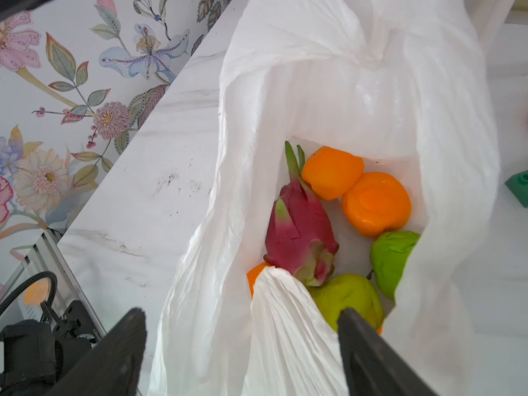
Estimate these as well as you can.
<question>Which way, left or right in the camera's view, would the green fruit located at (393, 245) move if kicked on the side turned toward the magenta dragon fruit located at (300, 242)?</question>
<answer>Right.</answer>
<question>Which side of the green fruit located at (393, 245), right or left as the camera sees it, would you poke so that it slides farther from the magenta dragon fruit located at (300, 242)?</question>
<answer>Left.</answer>
